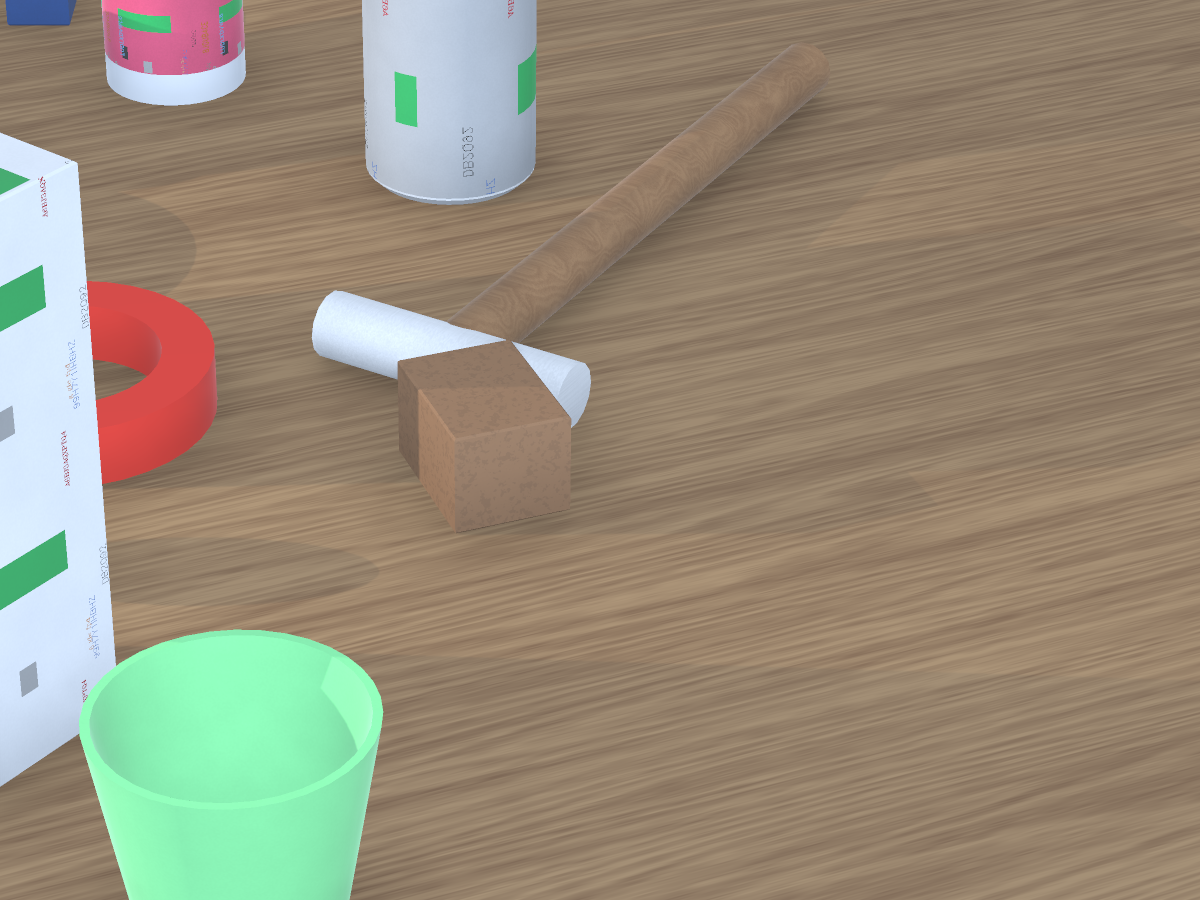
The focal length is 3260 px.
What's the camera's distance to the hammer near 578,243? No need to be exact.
4 ft
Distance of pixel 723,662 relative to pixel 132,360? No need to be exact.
1 ft
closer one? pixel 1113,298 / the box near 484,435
the box near 484,435
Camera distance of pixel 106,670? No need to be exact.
4 ft
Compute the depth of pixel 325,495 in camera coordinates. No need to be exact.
4 ft
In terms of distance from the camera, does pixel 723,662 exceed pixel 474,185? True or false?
false
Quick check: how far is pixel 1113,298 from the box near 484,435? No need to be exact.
1 ft
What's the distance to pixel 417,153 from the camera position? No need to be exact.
5 ft
